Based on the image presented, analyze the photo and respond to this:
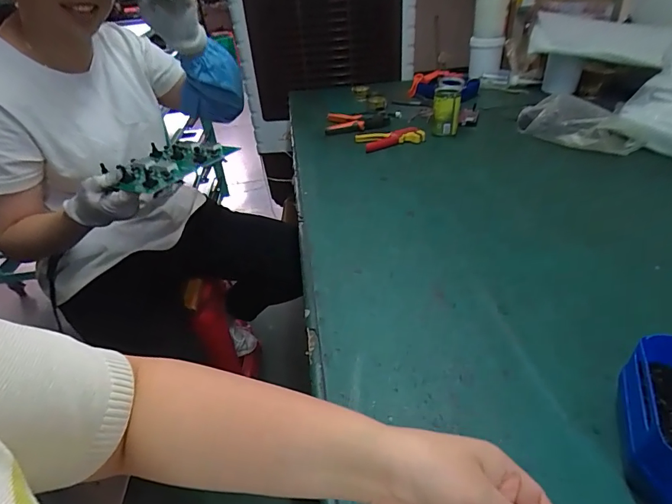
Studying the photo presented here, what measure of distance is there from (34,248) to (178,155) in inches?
13.25

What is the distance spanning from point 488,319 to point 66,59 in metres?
0.815

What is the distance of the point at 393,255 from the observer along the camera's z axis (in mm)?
663

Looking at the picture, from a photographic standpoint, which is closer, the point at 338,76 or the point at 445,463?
the point at 445,463

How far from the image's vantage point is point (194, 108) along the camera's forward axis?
3.127ft

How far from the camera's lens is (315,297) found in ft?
1.910

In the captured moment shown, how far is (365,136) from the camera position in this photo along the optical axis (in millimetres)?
1065

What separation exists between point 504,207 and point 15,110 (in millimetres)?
854

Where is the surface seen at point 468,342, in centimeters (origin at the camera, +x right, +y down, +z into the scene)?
(16.0, 10.9, 49.8)

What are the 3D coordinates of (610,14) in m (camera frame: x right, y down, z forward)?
(0.853, -0.739, 1.288)

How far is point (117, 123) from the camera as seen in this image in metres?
0.818

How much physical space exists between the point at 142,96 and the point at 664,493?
3.288 feet

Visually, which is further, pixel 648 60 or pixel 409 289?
pixel 648 60

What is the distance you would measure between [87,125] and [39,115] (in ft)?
0.241

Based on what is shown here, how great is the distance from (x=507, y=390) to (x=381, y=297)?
0.199m

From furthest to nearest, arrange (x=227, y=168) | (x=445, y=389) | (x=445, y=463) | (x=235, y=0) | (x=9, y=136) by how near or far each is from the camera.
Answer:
(x=227, y=168)
(x=235, y=0)
(x=9, y=136)
(x=445, y=389)
(x=445, y=463)

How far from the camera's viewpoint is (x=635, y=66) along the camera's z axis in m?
1.110

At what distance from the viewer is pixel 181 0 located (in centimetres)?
74.3

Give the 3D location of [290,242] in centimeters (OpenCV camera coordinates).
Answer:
(-11.4, -2.5, 104.1)

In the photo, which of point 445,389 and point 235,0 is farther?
point 235,0

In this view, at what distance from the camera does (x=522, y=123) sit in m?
1.025

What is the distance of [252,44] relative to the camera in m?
1.759

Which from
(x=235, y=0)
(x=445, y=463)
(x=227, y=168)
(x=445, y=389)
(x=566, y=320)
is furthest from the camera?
(x=227, y=168)
